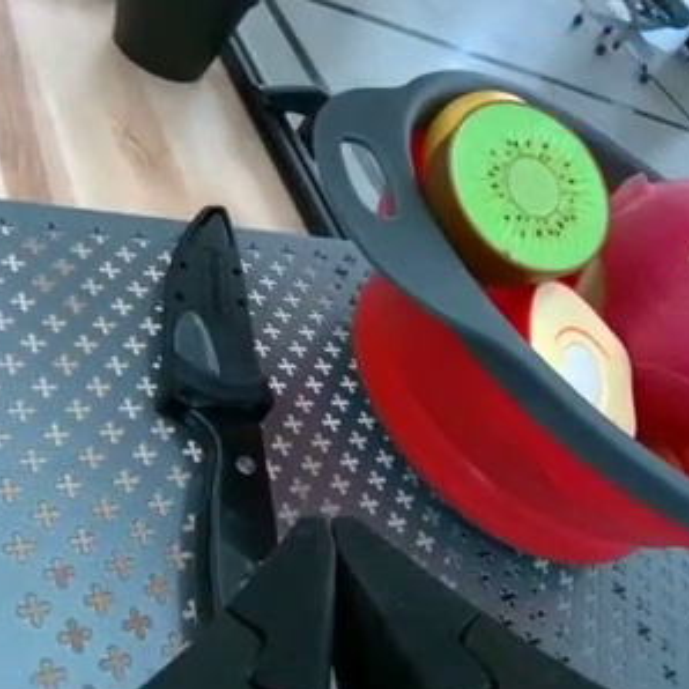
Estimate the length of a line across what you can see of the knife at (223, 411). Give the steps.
True span ≈ 2.8 cm
Opposite edges: (178, 420), (271, 402)
Apparent span = sqrt((271 - 178)^2 + (420 - 402)^2) = 95 px
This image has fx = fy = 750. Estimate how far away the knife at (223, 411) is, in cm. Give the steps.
Depth = focal length * true span / apparent span = 750 * 2.8 / 95 = 22.1 cm
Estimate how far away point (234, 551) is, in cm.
19.2
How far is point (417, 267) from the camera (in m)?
0.182
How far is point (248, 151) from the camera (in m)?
0.607
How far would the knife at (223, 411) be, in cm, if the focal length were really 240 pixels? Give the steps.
Depth = focal length * true span / apparent span = 240 * 2.8 / 95 = 7.1 cm
